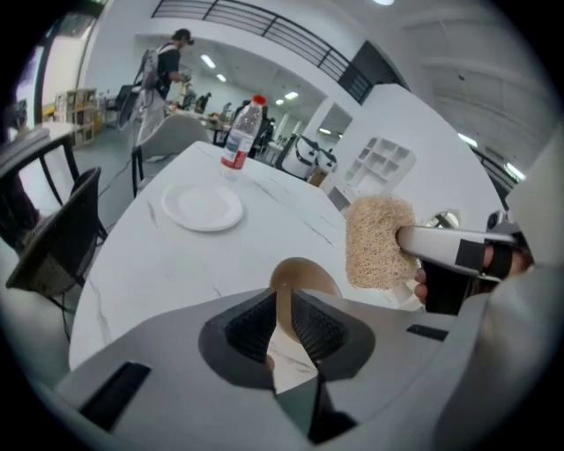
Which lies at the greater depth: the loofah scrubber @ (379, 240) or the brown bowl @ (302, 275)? brown bowl
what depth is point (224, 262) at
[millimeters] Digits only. 175
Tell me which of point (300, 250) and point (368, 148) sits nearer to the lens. point (300, 250)
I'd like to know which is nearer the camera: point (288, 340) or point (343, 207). point (288, 340)
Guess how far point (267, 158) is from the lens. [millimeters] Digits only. 3393
